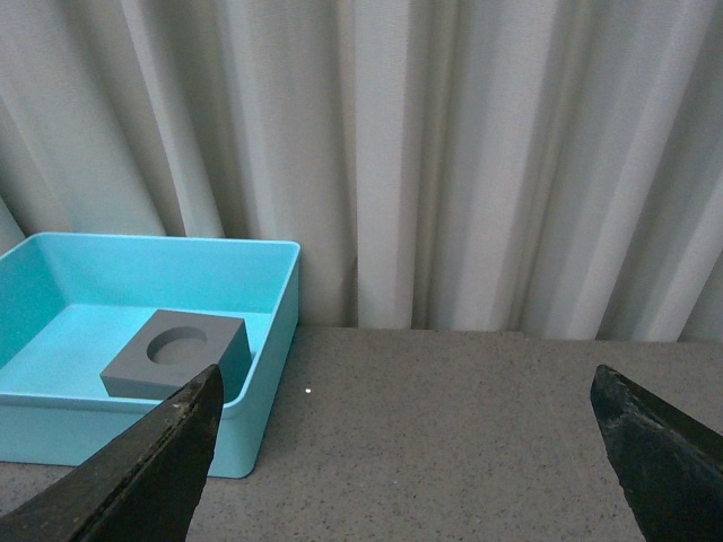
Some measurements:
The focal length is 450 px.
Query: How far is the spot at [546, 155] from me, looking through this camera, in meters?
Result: 0.479
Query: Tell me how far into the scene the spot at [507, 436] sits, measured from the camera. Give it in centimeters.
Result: 41.4
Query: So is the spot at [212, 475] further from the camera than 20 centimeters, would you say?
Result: yes
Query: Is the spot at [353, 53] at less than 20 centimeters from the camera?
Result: no
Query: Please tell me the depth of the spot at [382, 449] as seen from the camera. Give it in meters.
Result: 0.402
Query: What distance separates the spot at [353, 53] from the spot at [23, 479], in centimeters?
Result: 47.0
